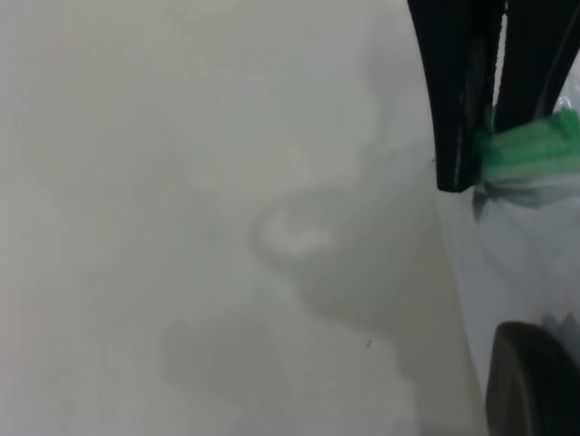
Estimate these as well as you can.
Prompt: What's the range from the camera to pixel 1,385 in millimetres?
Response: approximately 340 mm

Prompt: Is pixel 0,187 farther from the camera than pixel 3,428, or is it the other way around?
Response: pixel 0,187

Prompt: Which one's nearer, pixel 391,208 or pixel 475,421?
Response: pixel 475,421

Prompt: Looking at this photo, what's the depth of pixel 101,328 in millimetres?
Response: approximately 348 mm

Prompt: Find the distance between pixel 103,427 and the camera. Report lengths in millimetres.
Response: approximately 319 mm

